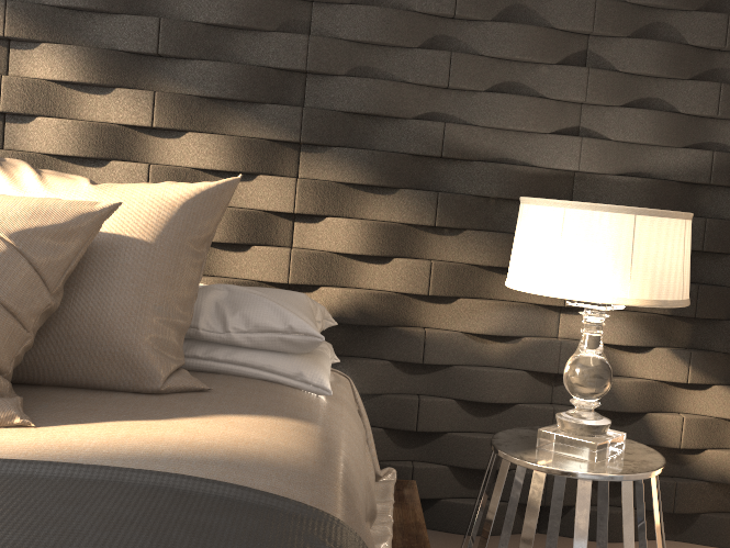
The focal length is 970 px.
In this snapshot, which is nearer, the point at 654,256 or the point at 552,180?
the point at 654,256

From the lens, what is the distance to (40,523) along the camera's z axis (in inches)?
49.5

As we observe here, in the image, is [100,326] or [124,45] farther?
[124,45]

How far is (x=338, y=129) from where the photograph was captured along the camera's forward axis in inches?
108

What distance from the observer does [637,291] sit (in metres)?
2.18

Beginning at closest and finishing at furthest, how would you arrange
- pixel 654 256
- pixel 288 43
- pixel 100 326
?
pixel 100 326 < pixel 654 256 < pixel 288 43

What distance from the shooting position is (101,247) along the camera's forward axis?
208 centimetres

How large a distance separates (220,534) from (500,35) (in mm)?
1834

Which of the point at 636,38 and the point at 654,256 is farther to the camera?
the point at 636,38

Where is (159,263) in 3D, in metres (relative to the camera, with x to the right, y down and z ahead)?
(-0.43, -0.02, 2.12)

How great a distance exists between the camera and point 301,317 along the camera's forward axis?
2347 mm

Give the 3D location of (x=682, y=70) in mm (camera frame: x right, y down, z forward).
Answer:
(925, -594, 2736)

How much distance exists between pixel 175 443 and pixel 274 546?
47 cm

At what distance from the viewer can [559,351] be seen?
2.79 m

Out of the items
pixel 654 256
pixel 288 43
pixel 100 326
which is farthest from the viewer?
pixel 288 43

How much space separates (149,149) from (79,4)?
0.42 metres

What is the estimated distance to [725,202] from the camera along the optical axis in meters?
2.79

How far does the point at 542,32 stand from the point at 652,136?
439 mm

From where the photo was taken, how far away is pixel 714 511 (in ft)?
9.43

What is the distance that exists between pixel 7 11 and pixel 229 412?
4.54 ft

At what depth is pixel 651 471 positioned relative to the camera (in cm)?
228

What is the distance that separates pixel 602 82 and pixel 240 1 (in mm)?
1038

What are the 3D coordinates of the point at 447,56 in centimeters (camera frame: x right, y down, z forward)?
(23, -61, 271)
